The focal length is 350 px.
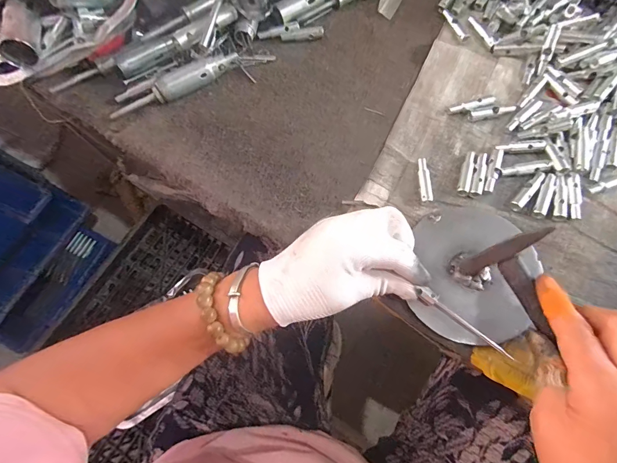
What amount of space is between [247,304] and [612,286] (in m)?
0.323

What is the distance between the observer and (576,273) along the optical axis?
11.80 inches

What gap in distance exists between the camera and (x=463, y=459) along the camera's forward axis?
0.347 m

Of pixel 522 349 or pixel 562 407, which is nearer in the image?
pixel 562 407

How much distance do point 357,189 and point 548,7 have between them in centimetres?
31.4

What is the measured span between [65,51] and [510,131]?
479 millimetres

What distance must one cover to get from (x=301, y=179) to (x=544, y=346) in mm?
261

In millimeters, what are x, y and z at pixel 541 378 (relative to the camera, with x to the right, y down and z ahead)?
(167, 105, 229)

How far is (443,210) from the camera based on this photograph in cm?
32.7

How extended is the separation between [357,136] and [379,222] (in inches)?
5.59

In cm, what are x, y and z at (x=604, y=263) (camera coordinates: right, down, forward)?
(27.7, 3.0, 29.9)

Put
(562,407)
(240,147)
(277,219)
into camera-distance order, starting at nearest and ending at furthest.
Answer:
(562,407)
(277,219)
(240,147)

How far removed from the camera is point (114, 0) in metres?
0.416

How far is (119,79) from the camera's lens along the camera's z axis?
43.2 centimetres

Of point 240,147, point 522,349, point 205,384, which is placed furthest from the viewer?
point 205,384

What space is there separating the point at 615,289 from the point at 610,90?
0.717ft

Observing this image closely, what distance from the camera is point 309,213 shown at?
34.8cm

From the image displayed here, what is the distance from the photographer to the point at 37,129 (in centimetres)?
108.1

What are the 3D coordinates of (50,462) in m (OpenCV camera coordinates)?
(-0.171, 0.156, 0.241)

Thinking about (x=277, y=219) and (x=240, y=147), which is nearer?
(x=277, y=219)

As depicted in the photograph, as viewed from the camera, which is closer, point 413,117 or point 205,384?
point 413,117

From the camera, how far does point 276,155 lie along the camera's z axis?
382mm

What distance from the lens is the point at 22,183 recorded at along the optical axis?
70.6 centimetres
